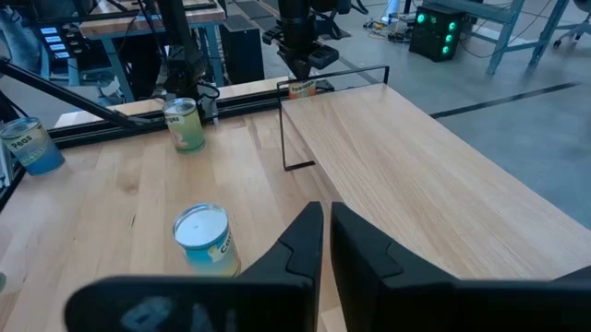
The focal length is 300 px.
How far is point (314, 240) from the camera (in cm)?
7.2
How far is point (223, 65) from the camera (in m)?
2.640
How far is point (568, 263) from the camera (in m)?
0.246
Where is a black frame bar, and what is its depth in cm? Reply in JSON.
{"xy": [296, 167], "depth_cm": 59.8}
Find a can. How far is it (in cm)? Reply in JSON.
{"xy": [201, 233], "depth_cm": 35.8}
